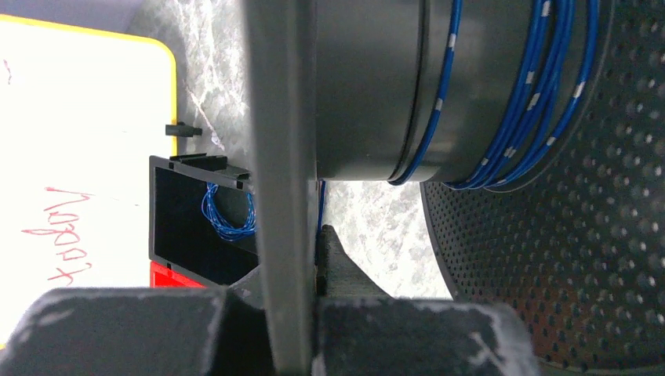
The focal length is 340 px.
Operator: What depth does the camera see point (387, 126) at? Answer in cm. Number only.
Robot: 8.2
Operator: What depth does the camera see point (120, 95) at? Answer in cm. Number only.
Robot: 37.2
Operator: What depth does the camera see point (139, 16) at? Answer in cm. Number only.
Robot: 43.4
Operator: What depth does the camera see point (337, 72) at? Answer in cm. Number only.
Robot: 7.4
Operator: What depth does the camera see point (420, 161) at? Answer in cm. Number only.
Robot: 9.2
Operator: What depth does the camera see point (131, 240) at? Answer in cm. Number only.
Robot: 41.2
